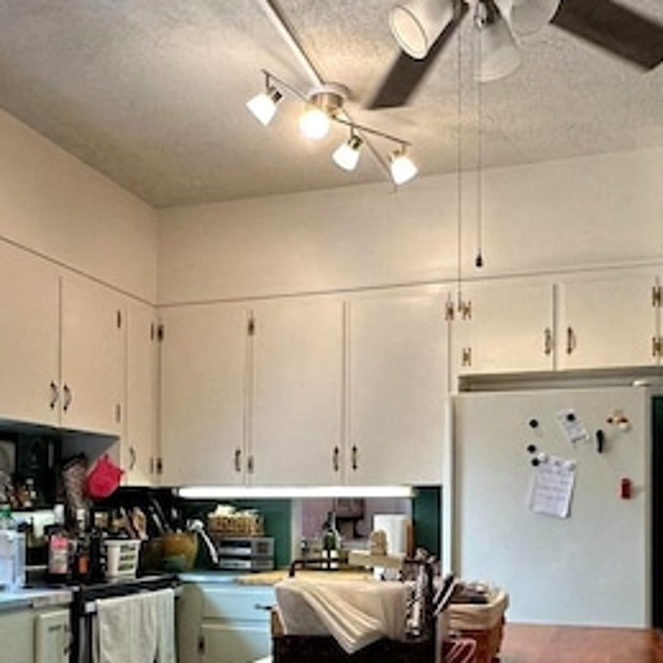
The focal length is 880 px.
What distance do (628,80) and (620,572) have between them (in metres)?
1.80

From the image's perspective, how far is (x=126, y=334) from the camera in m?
4.35

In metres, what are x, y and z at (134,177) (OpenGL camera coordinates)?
(-0.94, 0.68, -4.33)

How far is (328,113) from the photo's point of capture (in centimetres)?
343

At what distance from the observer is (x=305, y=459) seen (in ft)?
13.9

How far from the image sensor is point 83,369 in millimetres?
3954

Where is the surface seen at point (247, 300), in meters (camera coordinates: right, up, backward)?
(-0.43, 0.12, -4.50)

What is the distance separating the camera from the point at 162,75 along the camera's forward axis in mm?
3342

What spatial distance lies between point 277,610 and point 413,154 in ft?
9.78

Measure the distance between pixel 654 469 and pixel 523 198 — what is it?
136 centimetres

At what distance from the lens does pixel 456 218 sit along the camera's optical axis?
14.0 feet

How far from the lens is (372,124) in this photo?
382 centimetres

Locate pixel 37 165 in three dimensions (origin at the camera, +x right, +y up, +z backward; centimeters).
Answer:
(-122, 65, -379)

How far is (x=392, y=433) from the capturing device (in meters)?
4.14

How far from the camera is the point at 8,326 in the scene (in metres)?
3.48

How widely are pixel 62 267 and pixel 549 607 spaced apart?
2.49m
